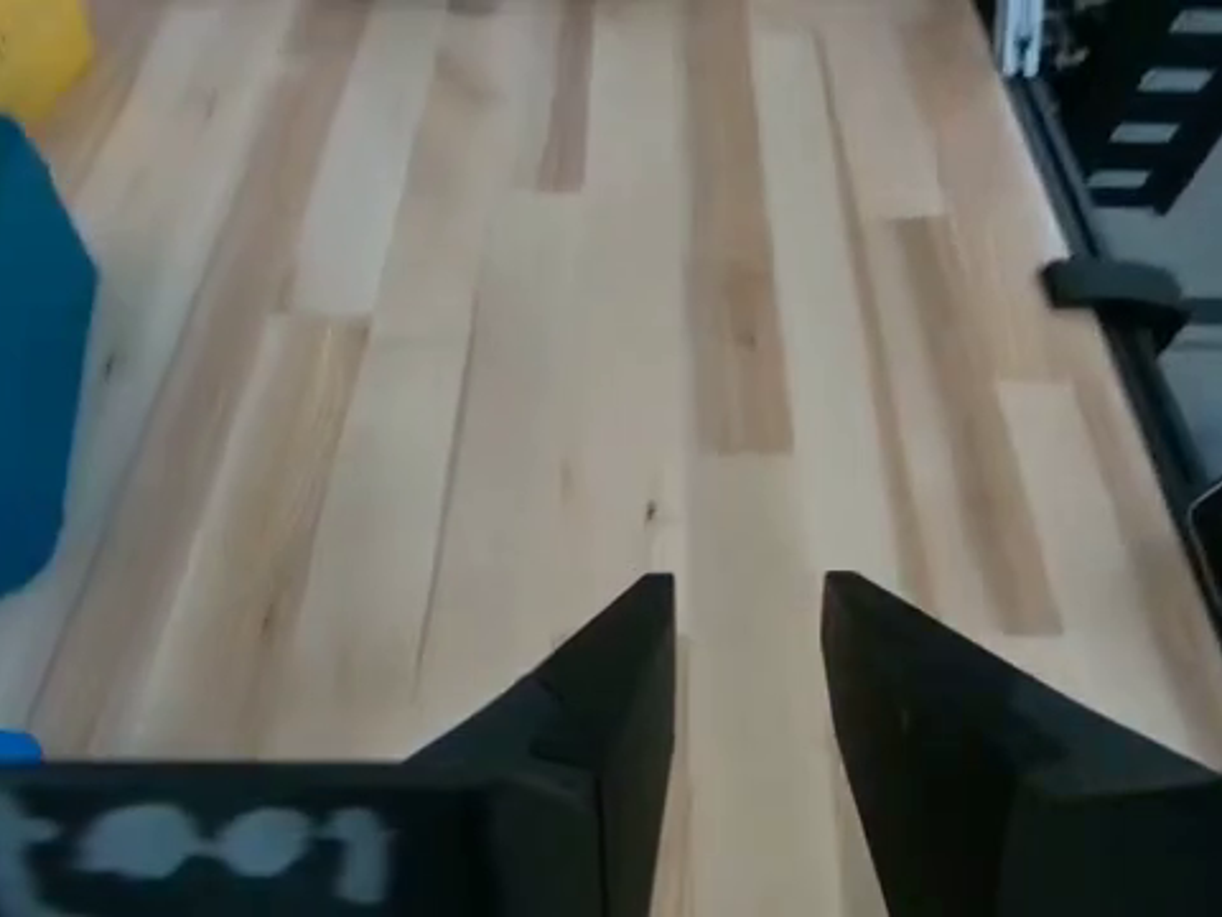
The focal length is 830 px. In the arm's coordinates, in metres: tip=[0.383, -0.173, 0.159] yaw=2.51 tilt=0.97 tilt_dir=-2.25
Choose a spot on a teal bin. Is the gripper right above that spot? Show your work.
Teal bin: pixel (6, 454)
Going straight down, the gripper lands at: (683, 860)
Offset right in the image ~ -0.225 m
Offset up in the image ~ 0.111 m
Image right, in the arm's axes = (cos(yaw), sin(yaw)) = (cos(2.51), sin(2.51)) = (-0.807, 0.590)
Image up, in the arm's axes = (-sin(yaw), cos(yaw)) = (-0.590, -0.807)
Move = offset right * image right + offset up * image up = -0.225 * (-0.807, 0.590) + 0.111 * (-0.590, -0.807) = (0.116, -0.222) m
Goal = tip + move = (0.383, -0.173) + (0.116, -0.222) = (0.499, -0.395) m
Length of the move = sqrt(0.116**2 + (-0.222)**2) = 0.250 m
Lined up (within 0.02 m)? 0.250 >= 0.02, so no
